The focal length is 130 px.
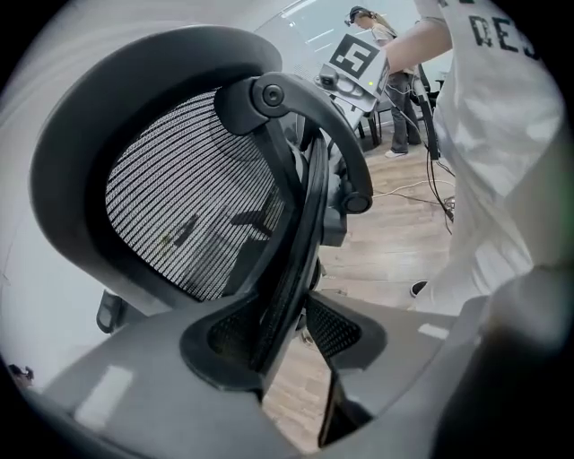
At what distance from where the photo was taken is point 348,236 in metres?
1.106

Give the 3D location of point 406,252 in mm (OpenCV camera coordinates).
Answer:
(846, 178, 745)

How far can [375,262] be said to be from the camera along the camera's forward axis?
850mm

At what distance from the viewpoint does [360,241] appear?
101.5 centimetres

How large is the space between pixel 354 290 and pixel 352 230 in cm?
50.7

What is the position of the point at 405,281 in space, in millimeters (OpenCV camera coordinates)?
(768, 352, 655)

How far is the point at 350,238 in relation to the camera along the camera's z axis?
3.550 ft

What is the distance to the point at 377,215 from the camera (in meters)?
1.044

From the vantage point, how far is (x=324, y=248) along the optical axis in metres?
1.184

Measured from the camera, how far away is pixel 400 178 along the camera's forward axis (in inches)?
42.37

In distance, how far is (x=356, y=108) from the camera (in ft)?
0.512

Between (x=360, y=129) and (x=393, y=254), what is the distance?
85.61 inches

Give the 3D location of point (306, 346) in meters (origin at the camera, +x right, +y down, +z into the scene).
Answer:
(0.141, 0.799, 0.720)

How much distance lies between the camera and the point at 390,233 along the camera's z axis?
0.889m

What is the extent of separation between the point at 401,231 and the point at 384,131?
6.542ft

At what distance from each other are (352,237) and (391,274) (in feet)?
1.420
